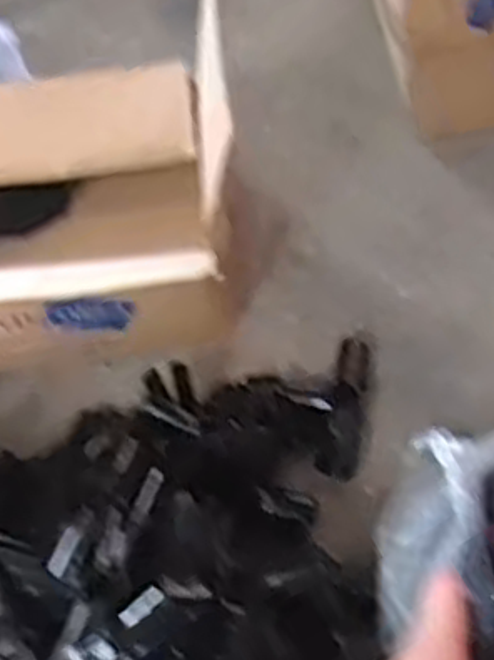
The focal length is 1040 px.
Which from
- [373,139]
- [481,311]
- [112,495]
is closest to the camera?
[112,495]

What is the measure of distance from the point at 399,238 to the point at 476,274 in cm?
10.0

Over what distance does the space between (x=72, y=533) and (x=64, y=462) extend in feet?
0.43

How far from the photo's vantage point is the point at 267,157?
1.22 meters

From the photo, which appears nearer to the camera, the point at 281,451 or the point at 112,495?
the point at 112,495

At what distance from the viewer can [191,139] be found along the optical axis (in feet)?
3.43

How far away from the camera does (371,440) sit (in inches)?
36.78

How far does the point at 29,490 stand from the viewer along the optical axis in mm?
889

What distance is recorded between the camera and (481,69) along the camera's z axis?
109.3 centimetres

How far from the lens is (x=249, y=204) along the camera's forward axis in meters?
1.10

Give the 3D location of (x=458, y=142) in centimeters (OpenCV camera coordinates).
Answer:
(24.3, -21.5, 117.2)

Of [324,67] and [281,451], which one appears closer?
[281,451]

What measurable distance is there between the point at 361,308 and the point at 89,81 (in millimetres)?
376

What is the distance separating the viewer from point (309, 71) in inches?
51.09

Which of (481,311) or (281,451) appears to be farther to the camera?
(481,311)

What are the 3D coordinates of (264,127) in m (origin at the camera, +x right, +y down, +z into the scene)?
(0.021, -0.245, 1.245)

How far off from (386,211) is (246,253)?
171mm

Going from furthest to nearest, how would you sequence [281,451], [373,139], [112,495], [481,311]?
[373,139] > [481,311] > [281,451] > [112,495]

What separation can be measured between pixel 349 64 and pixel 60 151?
16.54 inches

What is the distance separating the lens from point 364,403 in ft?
3.10

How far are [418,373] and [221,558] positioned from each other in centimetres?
33.4

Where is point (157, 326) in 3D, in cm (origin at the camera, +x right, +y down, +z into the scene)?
(-8.7, -0.4, 102.8)

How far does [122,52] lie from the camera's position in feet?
4.43
